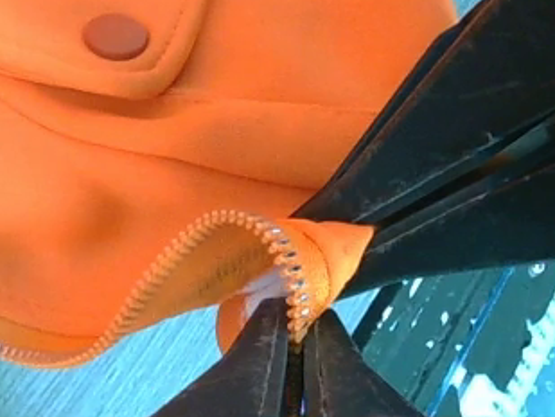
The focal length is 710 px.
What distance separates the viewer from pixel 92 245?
0.576 feet

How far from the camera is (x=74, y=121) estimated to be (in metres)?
0.18

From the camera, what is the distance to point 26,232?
0.561ft

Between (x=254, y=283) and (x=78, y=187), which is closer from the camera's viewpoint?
(x=254, y=283)

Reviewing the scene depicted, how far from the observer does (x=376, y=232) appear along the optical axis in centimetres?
13.4

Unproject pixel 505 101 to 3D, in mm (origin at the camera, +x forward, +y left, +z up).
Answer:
(105, -34, 16)

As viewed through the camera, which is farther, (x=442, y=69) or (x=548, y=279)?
(x=548, y=279)

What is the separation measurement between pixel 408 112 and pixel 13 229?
10.2cm

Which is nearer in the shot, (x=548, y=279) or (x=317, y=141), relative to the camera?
(x=317, y=141)

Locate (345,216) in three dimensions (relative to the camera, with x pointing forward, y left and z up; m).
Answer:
(0.135, -0.013, -0.002)

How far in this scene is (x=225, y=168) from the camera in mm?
180

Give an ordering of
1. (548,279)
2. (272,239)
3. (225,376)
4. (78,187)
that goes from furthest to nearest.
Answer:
(548,279), (78,187), (272,239), (225,376)

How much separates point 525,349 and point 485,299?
0.05m

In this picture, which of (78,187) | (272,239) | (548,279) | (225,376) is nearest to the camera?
(225,376)

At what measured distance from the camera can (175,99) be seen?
184 mm

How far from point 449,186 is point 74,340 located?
98 mm

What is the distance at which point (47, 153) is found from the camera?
0.18 meters

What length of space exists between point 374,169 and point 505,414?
315 millimetres

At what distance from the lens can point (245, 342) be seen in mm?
114

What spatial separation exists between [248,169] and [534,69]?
3.59 inches

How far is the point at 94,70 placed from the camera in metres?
0.17

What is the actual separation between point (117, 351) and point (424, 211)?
168 millimetres

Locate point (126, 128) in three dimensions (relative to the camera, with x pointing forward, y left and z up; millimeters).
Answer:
(181, 38, 20)
